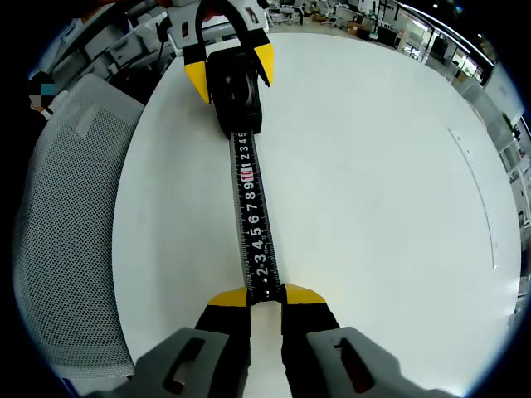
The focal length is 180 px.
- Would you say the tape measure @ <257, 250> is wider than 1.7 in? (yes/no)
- No
